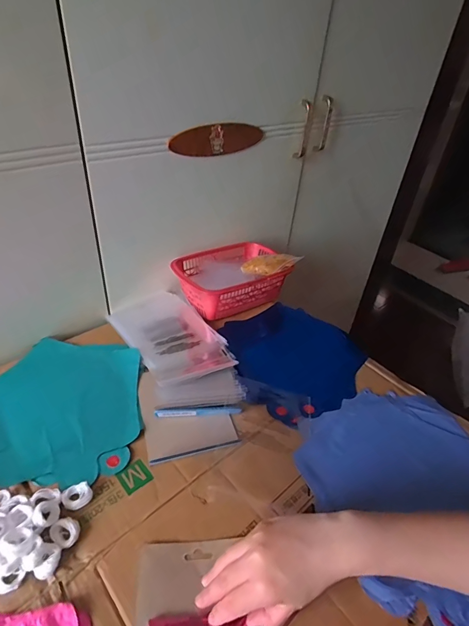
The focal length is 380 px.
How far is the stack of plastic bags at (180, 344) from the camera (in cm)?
62.9
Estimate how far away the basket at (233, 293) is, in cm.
72.9
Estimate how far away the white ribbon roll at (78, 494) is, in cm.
40.9
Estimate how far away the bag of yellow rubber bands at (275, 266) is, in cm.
71.7
